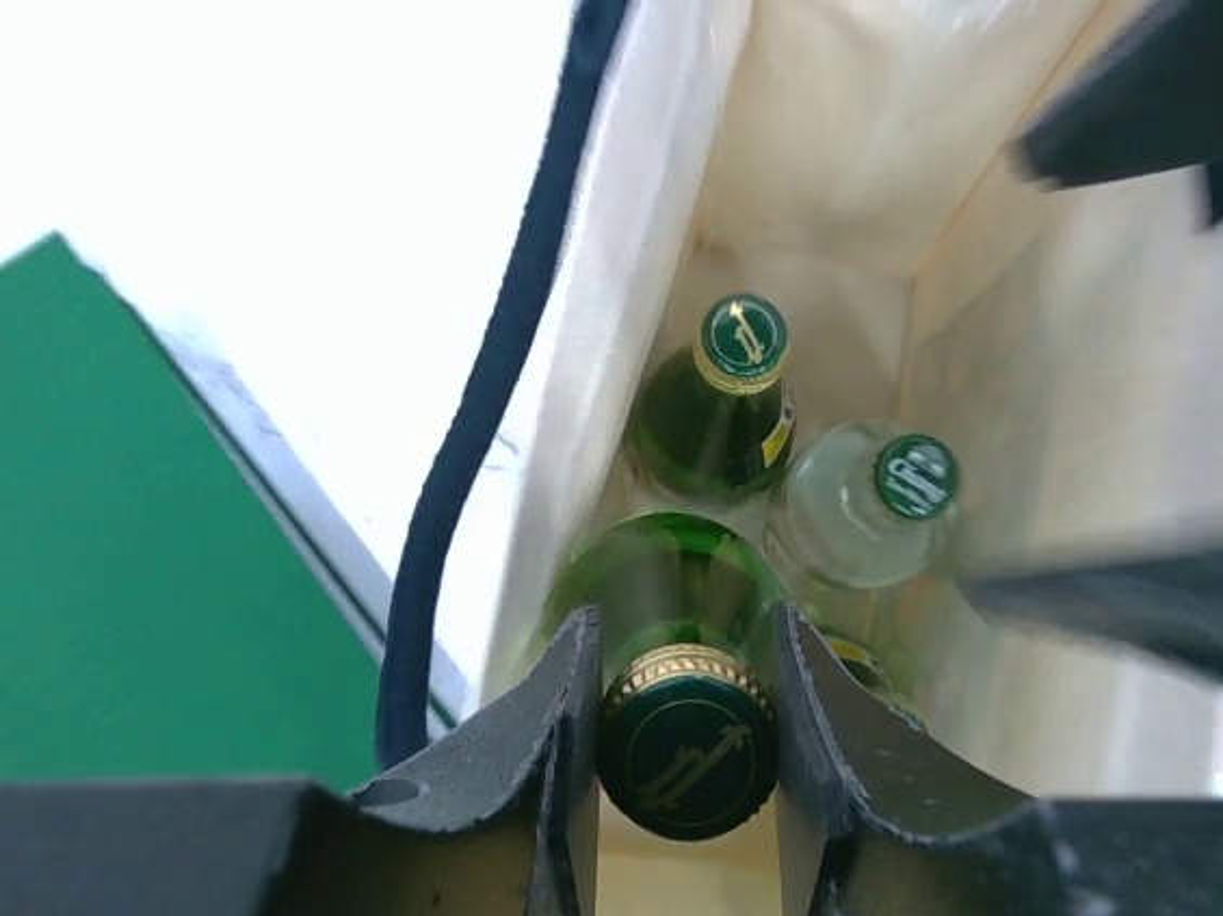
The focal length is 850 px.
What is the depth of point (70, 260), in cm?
37.6
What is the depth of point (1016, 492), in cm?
29.0
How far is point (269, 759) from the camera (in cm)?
35.3
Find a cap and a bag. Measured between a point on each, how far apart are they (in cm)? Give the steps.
Cap: at (689, 741), depth: about 11.4 cm
Bag: at (806, 152), depth: about 30.6 cm
Difference across the image: about 16.8 cm
Depth difference = 30.6 - 11.4 = 19.2 cm
Straight-line distance = sqrt(difference across the image^2 + depth difference^2) = sqrt(16.8^2 + 19.2^2) = 25.5 cm
